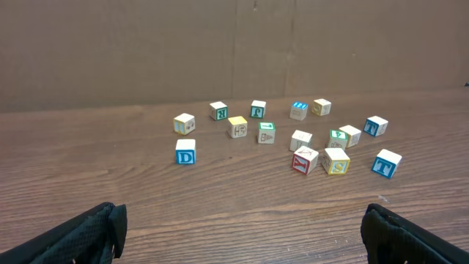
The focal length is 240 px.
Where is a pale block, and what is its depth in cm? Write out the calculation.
Location: (305, 155)
Edge pixels: (299, 171), (310, 148)
Apparent size = √((310 - 299)² + (171 - 148)²) = 25 px
Physical size ≈ 4.1 cm
Distance = focal length · physical size / apparent size = 240 · 4.1 / 25 = 39.4 cm
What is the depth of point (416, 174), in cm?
38.4
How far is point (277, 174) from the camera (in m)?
0.38
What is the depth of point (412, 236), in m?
0.07
